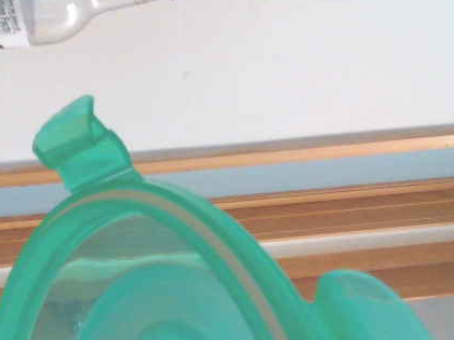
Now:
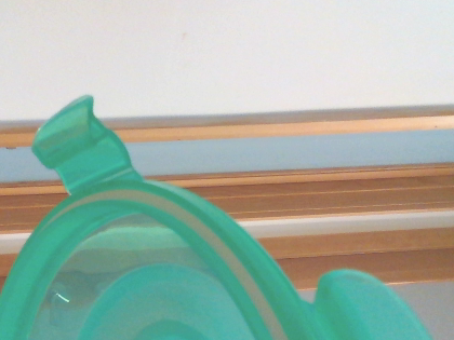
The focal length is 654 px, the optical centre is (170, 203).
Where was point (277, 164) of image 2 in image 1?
[290, 185]
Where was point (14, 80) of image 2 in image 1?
[21, 123]
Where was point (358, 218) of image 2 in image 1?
[375, 235]
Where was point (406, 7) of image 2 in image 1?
[406, 33]
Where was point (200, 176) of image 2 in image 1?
[214, 200]
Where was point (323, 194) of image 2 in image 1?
[339, 213]
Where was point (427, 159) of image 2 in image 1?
[442, 172]
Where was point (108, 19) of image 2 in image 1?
[109, 62]
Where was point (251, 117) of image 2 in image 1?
[258, 145]
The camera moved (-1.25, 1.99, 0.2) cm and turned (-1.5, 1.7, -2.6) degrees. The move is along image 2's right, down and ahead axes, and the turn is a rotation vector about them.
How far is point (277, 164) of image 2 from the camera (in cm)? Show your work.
Same point in image 1: (290, 185)
Lens distortion: small
Without the rotation = (290, 185) rotated by (1.5, -1.7, 2.6) degrees = (271, 173)
Shift in y = 173 − 164 = 9 px, too small to triangulate
Estimated depth ≈ 155.4 cm
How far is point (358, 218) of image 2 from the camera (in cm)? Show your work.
Same point in image 1: (375, 235)
Lens distortion: small
Without the rotation = (375, 235) rotated by (1.5, -1.7, 2.6) degrees = (352, 226)
Shift in y = 226 − 218 = 8 px, too small to triangulate
Estimated depth ≈ 174.0 cm
